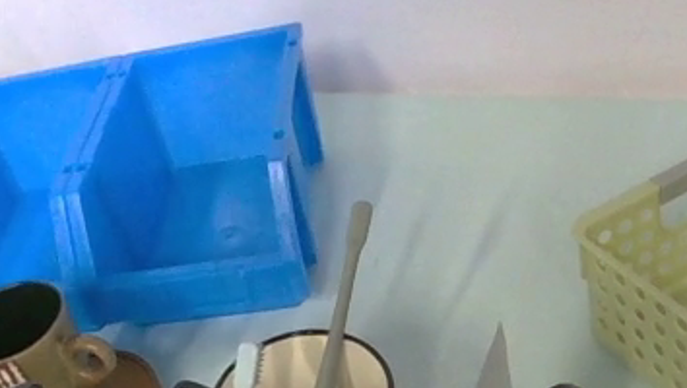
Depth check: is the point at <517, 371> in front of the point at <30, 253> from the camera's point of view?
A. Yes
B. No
A. Yes
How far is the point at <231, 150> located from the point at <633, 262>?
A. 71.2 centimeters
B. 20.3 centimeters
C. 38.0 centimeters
C. 38.0 centimeters
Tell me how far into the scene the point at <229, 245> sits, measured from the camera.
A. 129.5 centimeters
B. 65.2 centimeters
B. 65.2 centimeters
